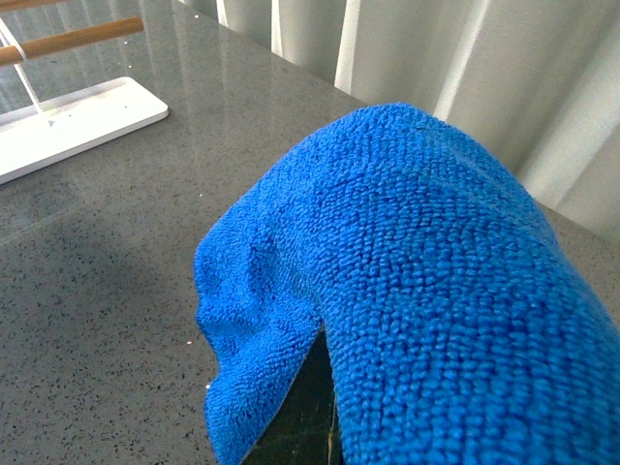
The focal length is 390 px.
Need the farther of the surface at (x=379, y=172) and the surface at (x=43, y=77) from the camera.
Looks like the surface at (x=43, y=77).
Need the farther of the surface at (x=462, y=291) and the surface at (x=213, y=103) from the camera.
Looks like the surface at (x=213, y=103).
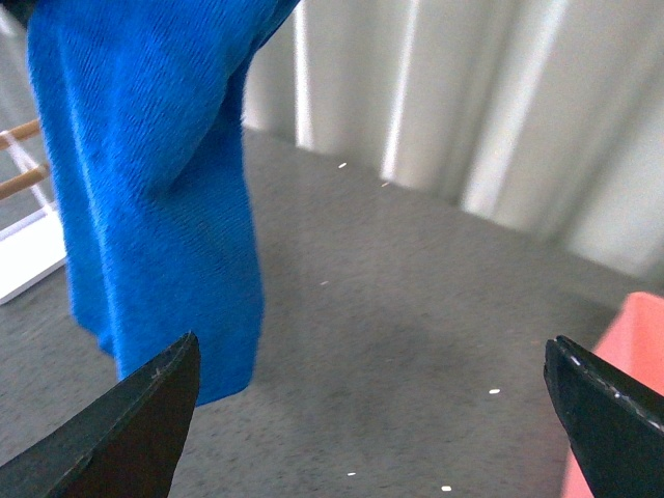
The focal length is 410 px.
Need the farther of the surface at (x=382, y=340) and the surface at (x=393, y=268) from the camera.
Looks like the surface at (x=393, y=268).
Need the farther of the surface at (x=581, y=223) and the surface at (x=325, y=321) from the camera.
Looks like the surface at (x=581, y=223).
